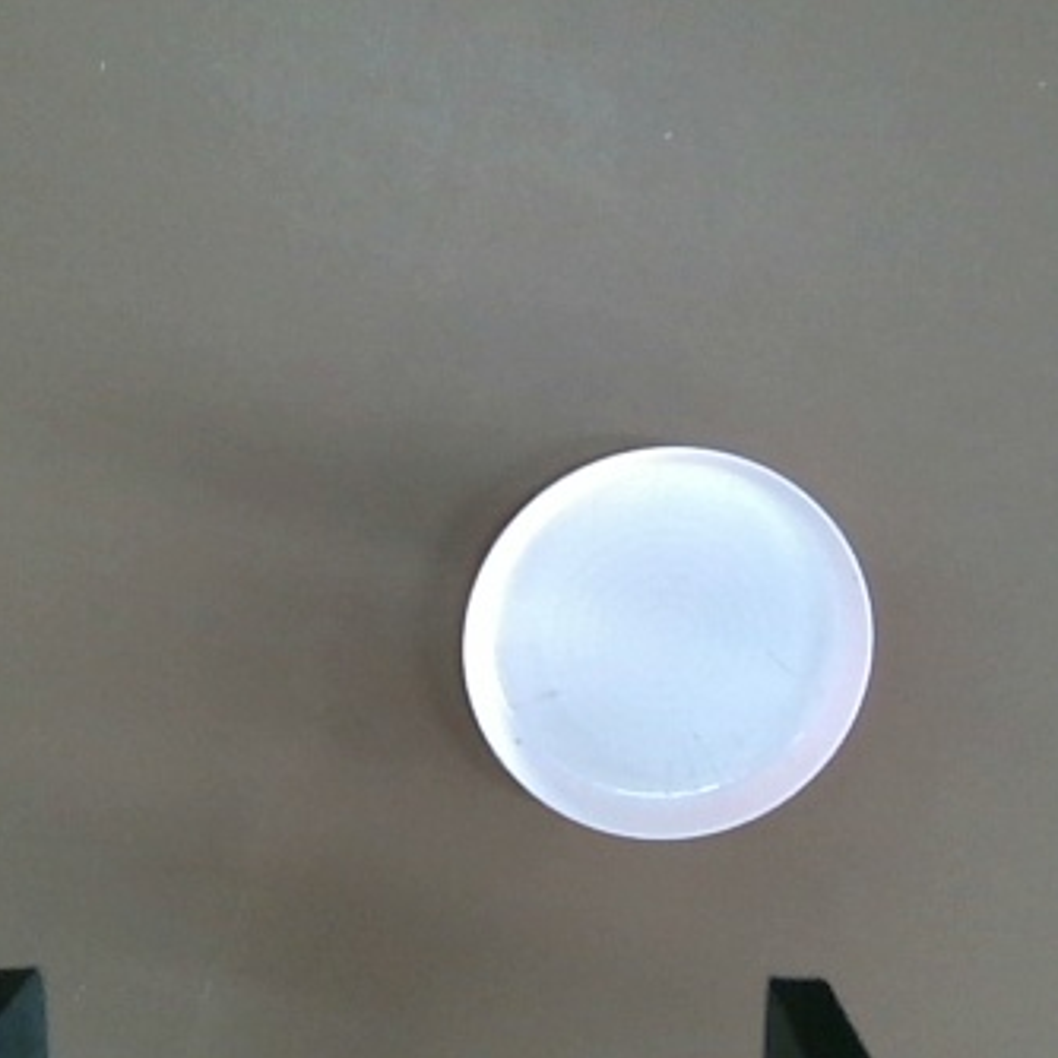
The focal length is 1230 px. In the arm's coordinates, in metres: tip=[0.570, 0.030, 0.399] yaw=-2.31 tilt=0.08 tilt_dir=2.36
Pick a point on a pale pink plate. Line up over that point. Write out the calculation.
Pale pink plate: at (673, 641)
Where the gripper would land: (469, 515)
Error right in the image: about 0.094 m
Error up in the image: about -0.060 m
Image right, in the arm's axes = (cos(yaw), sin(yaw)) = (cos(-2.31), sin(-2.31)) = (-0.674, -0.739)
Image up, in the arm's axes = (-sin(yaw), cos(yaw)) = (0.739, -0.674)
Move = error right * image right + error up * image up = 0.094 * (-0.674, -0.739) + (-0.060) * (0.739, -0.674) = (-0.108, -0.029) m
Goal = tip + move = (0.570, 0.030) + (-0.108, -0.029) = (0.462, 0.001) m
Length of the move = sqrt((-0.108)^2 + (-0.029)^2) = 0.112 m
Already lined up (within 0.02 m)? 0.112 >= 0.02, so no
